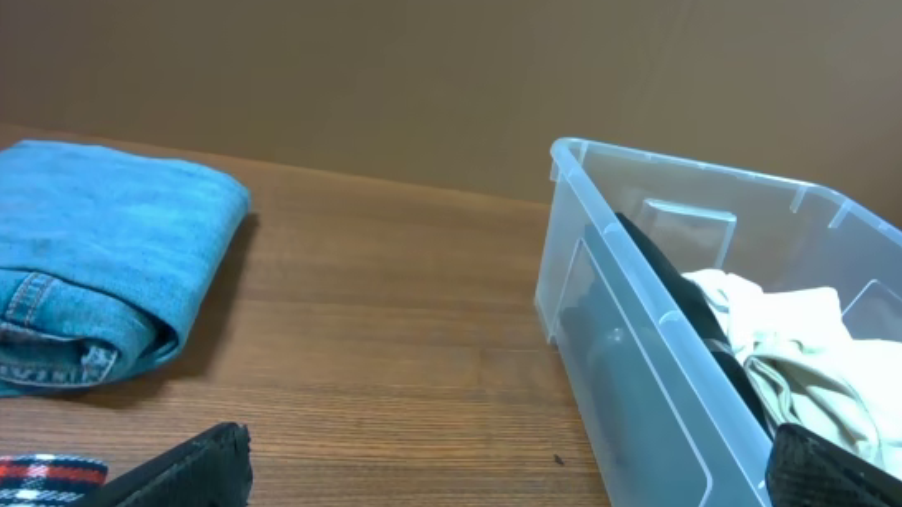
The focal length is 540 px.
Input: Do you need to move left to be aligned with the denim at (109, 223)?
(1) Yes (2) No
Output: 1
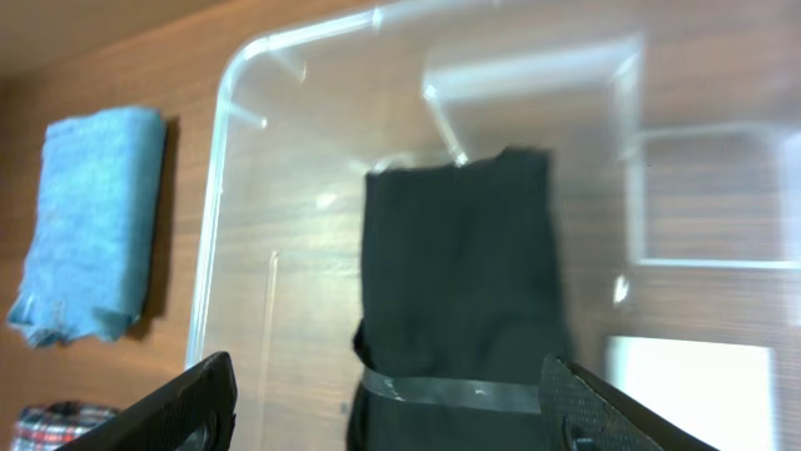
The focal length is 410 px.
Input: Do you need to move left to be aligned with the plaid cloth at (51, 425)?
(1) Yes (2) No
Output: 1
